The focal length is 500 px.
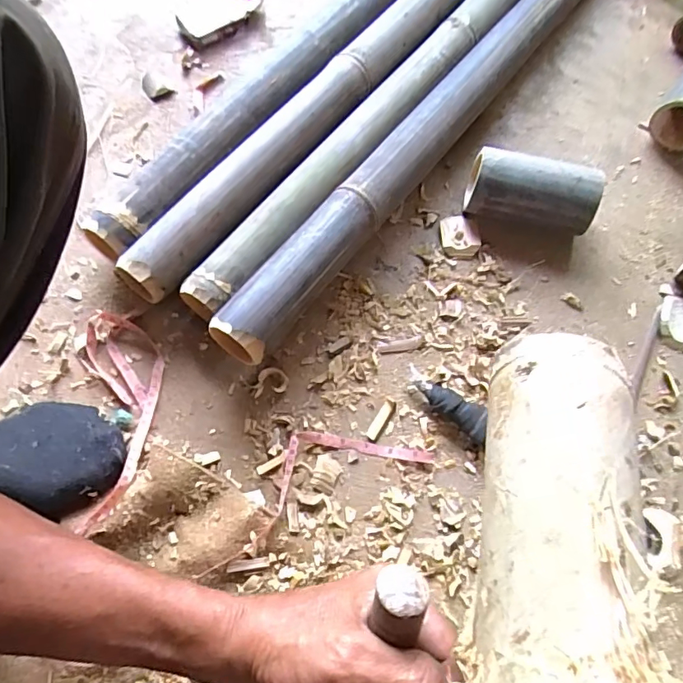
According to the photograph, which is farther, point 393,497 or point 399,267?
point 399,267

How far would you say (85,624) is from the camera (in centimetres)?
24.1

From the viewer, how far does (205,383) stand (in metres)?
0.530

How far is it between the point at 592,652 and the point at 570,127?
0.695m

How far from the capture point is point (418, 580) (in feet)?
0.771

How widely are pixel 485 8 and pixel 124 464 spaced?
72.8 centimetres

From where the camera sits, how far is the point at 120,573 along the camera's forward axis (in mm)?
254

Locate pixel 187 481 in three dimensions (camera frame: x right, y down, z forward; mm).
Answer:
(-146, 133, 469)

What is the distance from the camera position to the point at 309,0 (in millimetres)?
751

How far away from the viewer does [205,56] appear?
0.699m

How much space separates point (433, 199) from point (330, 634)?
517mm

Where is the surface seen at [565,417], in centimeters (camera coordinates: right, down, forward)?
(9.6, 3.3, 21.1)

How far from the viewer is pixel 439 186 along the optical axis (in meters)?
0.633

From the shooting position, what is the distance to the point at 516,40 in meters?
0.644

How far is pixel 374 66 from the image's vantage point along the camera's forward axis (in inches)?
24.73

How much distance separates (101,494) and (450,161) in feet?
1.814

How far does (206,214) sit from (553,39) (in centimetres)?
58.1

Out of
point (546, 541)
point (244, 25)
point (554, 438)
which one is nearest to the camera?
point (546, 541)

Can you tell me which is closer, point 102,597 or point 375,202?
point 102,597

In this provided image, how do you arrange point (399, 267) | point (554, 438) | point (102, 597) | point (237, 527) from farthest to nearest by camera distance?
point (399, 267) > point (237, 527) > point (102, 597) > point (554, 438)

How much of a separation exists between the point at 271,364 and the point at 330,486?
14.2cm

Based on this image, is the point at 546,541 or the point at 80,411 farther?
the point at 80,411

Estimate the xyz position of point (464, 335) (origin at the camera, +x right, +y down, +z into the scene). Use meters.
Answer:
(0.139, -0.007, 0.562)
